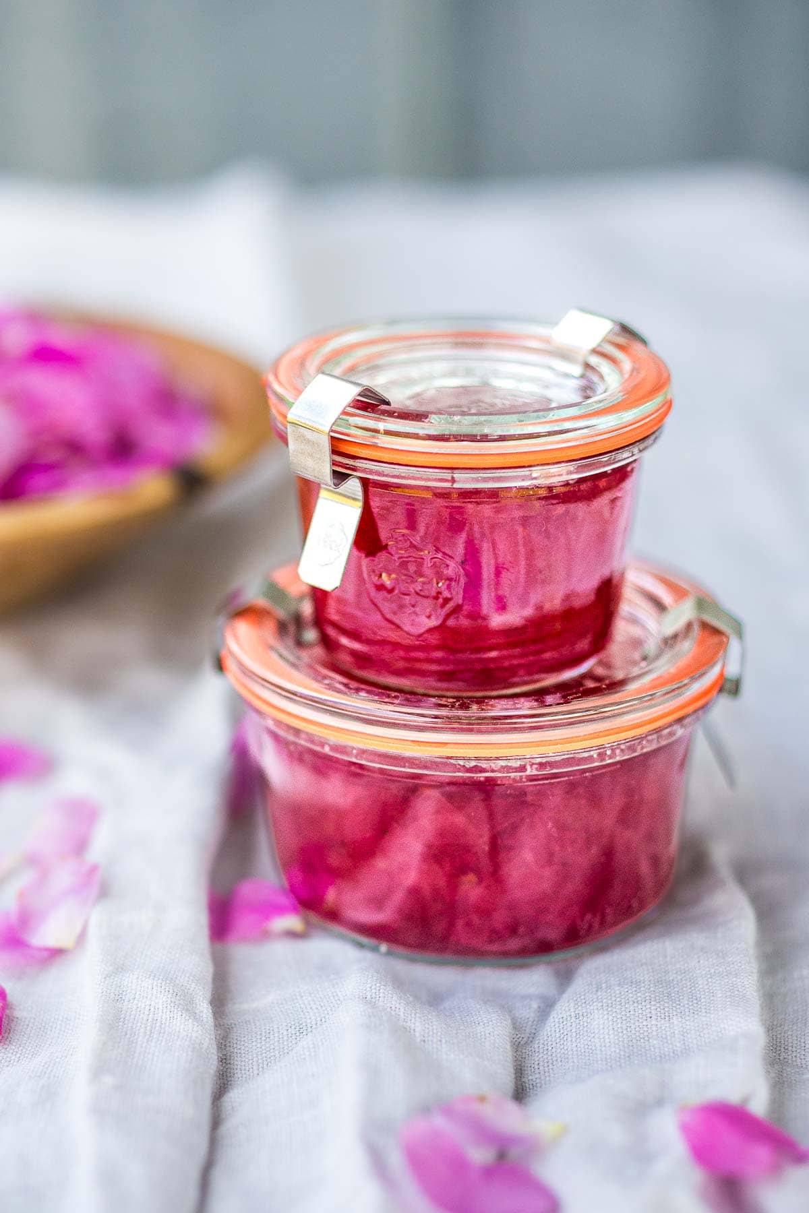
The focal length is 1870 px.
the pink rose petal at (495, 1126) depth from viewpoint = 29 centimetres
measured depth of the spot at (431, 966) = 34 centimetres
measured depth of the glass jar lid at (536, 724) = 31 centimetres
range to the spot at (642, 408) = 32 centimetres
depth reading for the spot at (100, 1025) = 32 centimetres
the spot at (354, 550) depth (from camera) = 32 centimetres
